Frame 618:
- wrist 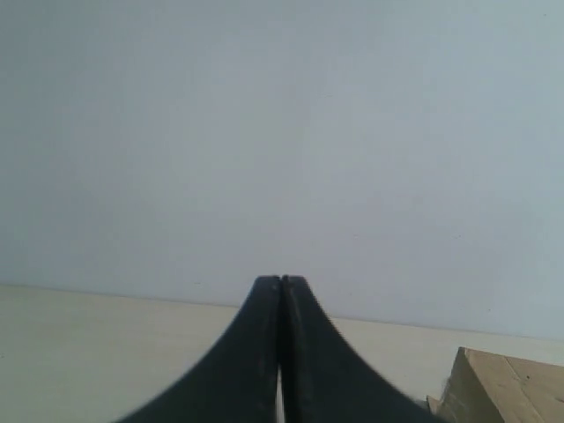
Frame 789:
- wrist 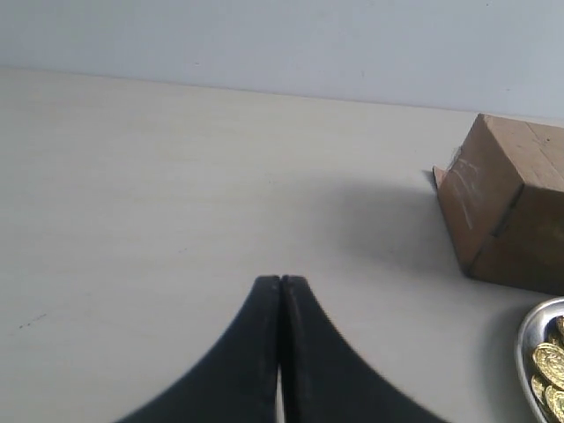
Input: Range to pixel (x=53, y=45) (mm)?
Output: 624 millimetres.
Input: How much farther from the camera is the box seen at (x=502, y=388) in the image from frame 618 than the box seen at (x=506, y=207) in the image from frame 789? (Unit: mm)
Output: 58 millimetres.
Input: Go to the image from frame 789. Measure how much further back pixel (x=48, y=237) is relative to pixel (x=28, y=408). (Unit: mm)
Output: 112 millimetres.
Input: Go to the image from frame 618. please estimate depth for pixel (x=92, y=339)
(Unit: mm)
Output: 572 millimetres.
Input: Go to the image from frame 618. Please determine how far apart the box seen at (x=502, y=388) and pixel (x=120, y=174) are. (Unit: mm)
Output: 551 millimetres.
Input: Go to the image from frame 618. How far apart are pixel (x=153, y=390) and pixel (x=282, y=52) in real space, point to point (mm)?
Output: 465 millimetres.
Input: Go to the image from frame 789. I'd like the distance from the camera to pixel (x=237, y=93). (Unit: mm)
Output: 661 millimetres.
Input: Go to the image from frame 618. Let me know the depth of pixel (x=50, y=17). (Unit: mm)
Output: 591 millimetres.
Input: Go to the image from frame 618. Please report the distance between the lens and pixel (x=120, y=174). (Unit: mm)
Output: 654 millimetres.
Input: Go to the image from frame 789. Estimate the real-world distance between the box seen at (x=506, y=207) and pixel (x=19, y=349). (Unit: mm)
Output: 367 millimetres.
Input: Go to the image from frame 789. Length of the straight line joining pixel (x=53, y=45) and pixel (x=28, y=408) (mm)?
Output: 528 millimetres.
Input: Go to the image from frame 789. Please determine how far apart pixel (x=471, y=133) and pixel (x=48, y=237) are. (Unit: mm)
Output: 409 millimetres.
